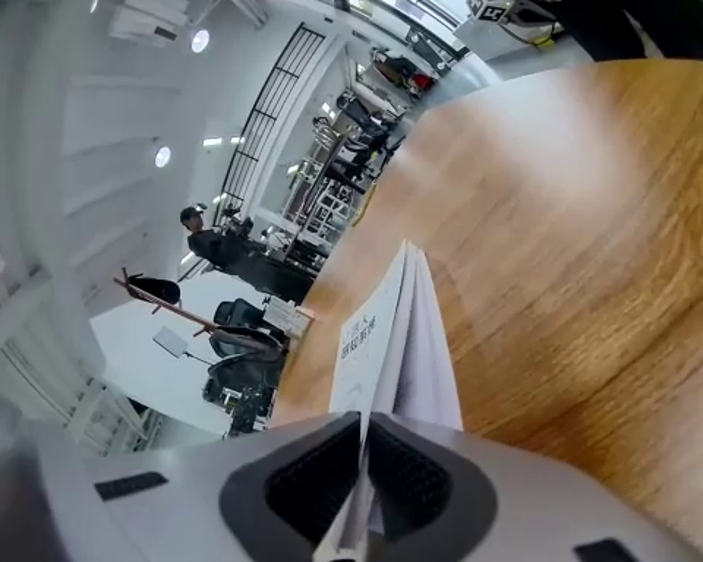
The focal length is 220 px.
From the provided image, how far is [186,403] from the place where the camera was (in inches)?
90.83

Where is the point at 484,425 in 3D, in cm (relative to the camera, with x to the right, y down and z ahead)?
(7.3, 7.8, 9.4)

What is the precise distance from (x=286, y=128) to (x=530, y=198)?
629.0cm

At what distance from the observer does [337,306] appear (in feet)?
1.55

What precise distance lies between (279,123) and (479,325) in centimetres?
635.4

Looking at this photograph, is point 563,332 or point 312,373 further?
point 312,373

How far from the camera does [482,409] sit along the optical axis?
10.1 centimetres

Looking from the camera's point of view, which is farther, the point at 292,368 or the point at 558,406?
the point at 292,368

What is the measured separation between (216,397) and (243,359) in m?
2.41

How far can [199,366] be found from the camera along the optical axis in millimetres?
2795

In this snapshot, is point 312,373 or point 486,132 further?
point 312,373

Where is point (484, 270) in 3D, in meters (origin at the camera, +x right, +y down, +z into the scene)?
(0.101, -0.010, 0.154)

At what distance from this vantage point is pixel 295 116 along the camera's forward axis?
4.73m

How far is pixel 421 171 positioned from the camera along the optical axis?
0.40 m

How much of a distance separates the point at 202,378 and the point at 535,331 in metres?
3.69

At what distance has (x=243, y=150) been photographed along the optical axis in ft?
16.75

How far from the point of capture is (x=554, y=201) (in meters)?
0.12
